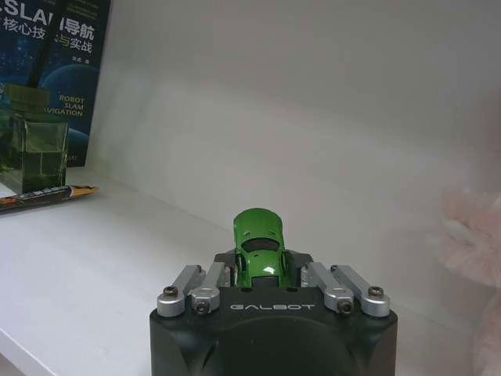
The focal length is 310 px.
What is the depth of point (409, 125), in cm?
31.8
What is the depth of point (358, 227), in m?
0.354
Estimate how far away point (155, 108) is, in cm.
46.5
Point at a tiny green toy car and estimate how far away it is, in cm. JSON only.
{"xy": [260, 251], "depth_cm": 21.3}
